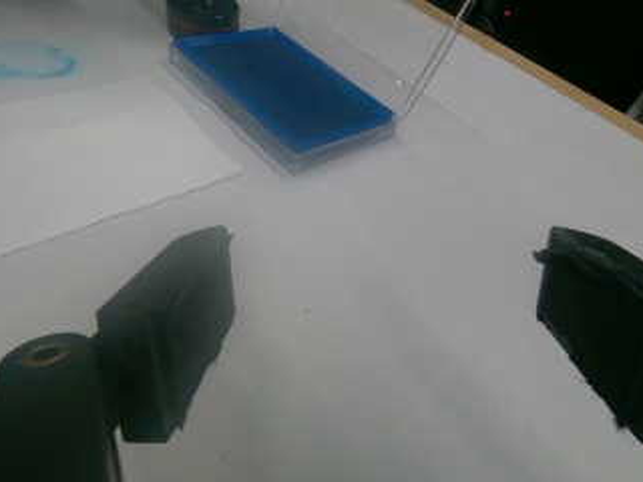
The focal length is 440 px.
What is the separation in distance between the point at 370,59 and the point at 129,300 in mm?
350

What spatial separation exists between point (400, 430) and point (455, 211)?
0.14 meters

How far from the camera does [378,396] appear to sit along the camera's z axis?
0.544ft

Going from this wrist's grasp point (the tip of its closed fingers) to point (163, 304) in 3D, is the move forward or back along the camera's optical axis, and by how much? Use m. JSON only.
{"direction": "back", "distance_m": 0.043}

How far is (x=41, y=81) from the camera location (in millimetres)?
262

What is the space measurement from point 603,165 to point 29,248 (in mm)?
373

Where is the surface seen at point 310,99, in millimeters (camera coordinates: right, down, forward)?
(-6, -90, 278)

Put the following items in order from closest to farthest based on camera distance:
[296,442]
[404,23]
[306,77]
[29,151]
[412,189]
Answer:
[296,442] → [29,151] → [412,189] → [306,77] → [404,23]

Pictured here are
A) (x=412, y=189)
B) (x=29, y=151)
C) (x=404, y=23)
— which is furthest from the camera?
(x=404, y=23)

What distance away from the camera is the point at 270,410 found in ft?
0.51

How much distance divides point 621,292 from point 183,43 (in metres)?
0.30

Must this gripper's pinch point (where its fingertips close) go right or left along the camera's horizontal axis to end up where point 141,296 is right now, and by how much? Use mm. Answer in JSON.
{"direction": "left", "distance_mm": 45}

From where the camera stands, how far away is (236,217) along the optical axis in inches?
8.48

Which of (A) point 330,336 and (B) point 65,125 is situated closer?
(A) point 330,336

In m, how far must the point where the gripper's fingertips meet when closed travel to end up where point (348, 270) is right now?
0.10

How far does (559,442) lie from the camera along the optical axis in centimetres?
16.5

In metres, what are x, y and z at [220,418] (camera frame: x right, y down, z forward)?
(-0.034, 0.061, 0.151)

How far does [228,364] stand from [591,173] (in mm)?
298

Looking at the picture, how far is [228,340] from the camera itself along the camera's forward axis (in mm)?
171

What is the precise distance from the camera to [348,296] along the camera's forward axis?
19.6 centimetres

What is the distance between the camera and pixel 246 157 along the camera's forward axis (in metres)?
0.25

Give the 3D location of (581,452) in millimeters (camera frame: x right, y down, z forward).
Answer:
(102, 83, 164)

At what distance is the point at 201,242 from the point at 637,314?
8.0 centimetres

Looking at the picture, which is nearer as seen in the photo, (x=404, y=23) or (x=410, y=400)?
(x=410, y=400)

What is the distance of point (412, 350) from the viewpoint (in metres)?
0.18

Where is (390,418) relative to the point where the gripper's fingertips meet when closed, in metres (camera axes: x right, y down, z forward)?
(0.010, 0.058, 0.049)
